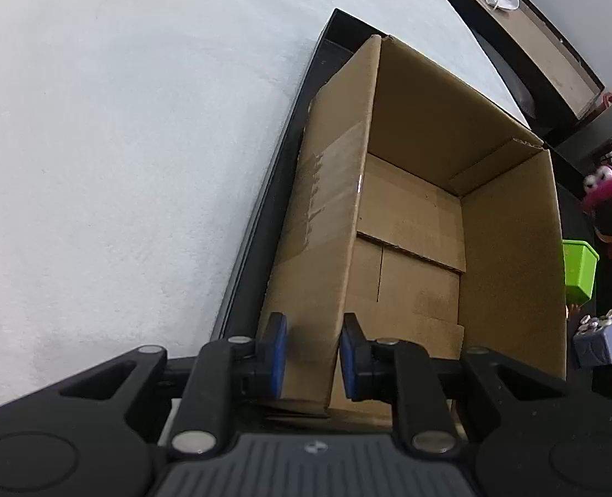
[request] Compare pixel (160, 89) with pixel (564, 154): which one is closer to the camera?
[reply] Pixel (160, 89).
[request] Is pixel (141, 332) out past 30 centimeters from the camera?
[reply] No.
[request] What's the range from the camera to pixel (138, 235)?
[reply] 21.8 centimeters.
